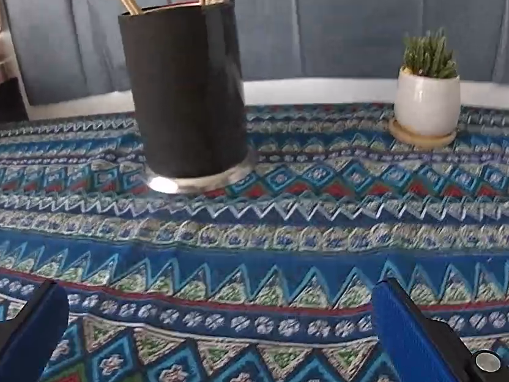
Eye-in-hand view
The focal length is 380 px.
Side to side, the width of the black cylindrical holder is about 9.9 centimeters.
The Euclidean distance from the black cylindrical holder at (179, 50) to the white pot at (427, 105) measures 25.9 centimeters.
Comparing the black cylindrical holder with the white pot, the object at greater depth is the white pot.
